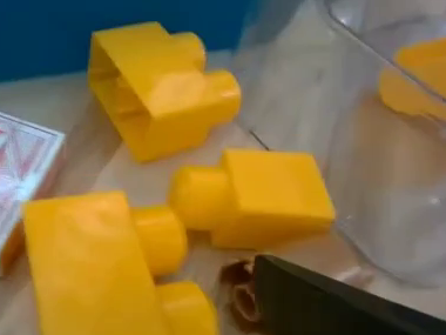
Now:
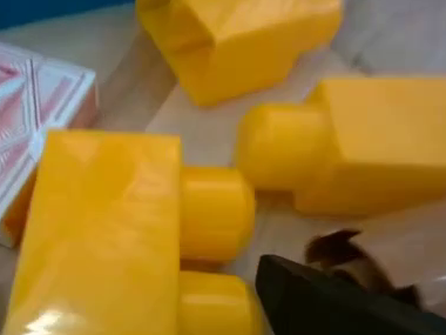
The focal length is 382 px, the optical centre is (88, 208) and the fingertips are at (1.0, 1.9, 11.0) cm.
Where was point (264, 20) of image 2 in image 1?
[187, 103]
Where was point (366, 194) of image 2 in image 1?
[258, 233]
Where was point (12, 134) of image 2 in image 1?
out of view
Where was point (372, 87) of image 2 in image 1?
[258, 158]
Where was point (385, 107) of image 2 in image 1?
[267, 173]
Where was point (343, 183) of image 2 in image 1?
[242, 226]
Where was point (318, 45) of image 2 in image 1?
[224, 121]
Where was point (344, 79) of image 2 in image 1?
[240, 151]
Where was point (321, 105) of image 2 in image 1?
[225, 168]
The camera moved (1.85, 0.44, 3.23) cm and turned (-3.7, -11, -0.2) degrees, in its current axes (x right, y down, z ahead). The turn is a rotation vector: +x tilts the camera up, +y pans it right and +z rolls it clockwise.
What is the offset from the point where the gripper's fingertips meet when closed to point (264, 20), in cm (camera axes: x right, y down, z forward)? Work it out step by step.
Match in image 1: (187, 103)
Lens distortion: small
Corrected for the turn = (187, 103) rotated by (3.7, 11, 0.2) degrees = (274, 68)
Parallax in y = 68 − 20 = 48 px
Pixels from centre = 68 − 208 = -140 px
Depth = (focal length × move down − pixels from centre × move ahead) / parallax = (382 × 0.44 − (-140) × 3.23) / 48 = (168.08 − (-452.2)) / 48 = 620.28 / 48 = 12.9 cm
Right of the camera = (x − centre x) × depth / focal length = (264 − 88) × 12.9 / 382 = 5.9 cm
Down from the camera = (y − centre y) × depth / focal length = (20 − 208) × 12.9 / 382 = -6.3 cm
From the fingertips = (right, down, depth) − fingertips = (5.9, -6.3, 12.9) − (1.0, 1.9, 11.0) = (4.9, -8.2, 1.9) cm
Between the fingers? no
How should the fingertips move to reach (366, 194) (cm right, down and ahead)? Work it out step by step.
Match in image 1: (258, 233)
Lens distortion: small
Corrected for the turn = (258, 233) rotated by (3.7, 11, 0.2) degrees = (355, 210)
Parallax in y = 210 − 194 = 16 px
Pixels from centre = 210 − 208 = 2 px
Depth = (focal length × move down − pixels from centre × move ahead) / parallax = (382 × 0.44 − 2 × 3.23) / 16 = (168.08 − 6.46) / 16 = 161.62 / 16 = 10.1 cm
Right of the camera ≈ 7.5 cm
Down from the camera ≈ -0.4 cm
From the fingertips = (right, down, depth) − fingertips = (7.5, -0.4, 10.1) − (1.0, 1.9, 11.0) = (6.5, -2.3, -0.9) cm
Between the fingers? no
